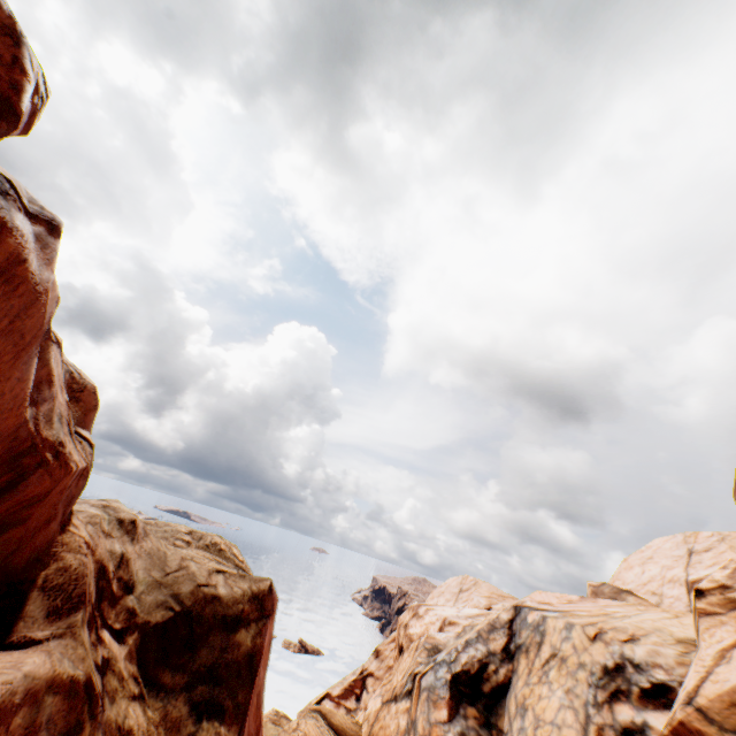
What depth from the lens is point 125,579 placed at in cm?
963

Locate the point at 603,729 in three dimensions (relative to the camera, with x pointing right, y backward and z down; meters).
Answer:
(9.47, -14.82, 14.57)

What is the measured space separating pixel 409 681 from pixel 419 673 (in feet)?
6.42

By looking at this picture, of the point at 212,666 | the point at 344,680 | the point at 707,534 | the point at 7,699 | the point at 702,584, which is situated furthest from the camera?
the point at 344,680

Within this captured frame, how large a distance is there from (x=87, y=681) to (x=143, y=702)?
9.45ft

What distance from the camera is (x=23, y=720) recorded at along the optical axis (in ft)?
15.6

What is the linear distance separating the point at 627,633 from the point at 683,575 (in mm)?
27562

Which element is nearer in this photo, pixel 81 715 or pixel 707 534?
pixel 81 715

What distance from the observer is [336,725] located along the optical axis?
26.8 meters

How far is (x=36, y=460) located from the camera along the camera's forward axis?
6.03 meters

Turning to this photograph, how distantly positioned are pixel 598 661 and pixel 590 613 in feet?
14.2

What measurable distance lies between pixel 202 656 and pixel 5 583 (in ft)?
16.7

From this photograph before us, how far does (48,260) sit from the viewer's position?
5586 millimetres

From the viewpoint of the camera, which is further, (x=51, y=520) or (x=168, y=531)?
(x=168, y=531)

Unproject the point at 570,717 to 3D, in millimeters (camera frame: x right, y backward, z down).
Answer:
(8709, -15789, 14975)

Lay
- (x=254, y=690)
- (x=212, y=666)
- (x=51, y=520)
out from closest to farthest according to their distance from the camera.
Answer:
(x=51, y=520) → (x=212, y=666) → (x=254, y=690)

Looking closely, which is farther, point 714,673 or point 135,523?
point 714,673

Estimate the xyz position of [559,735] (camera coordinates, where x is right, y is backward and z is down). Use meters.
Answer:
(8.09, -15.55, 15.53)

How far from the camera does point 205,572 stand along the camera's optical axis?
11.5 m

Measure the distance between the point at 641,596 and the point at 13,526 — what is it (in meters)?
52.1

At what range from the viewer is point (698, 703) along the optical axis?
12516 millimetres

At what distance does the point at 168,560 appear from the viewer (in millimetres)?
11562

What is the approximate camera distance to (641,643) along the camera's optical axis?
55.3 ft
